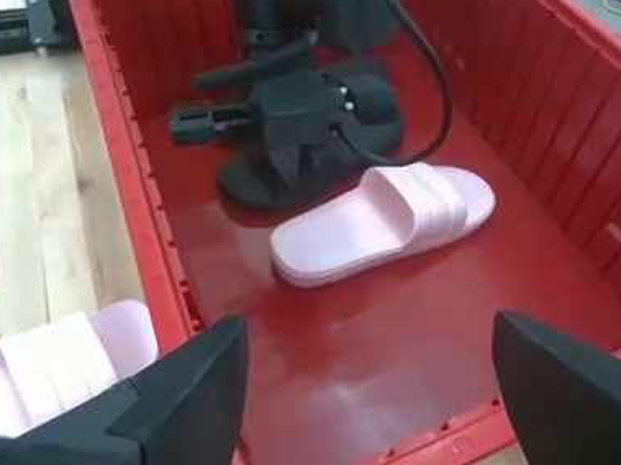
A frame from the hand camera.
### Distance of the spot at pixel (243, 120) from the lens, in millimeters? Just the number.
431

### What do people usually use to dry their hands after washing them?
A towel

### Tell me the distance between the camera and the light pink slide at (389, 221). Report lengths in millimeters. Just the number.
553

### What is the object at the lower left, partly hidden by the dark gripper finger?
A slide sandal

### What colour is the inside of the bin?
Red

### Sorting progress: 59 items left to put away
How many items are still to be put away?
59 items

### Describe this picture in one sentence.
A pale pink slide sandal lies in a red plastic bin beside a dark robot gripper, with another pink sandal outside the bin on a wooden surface.

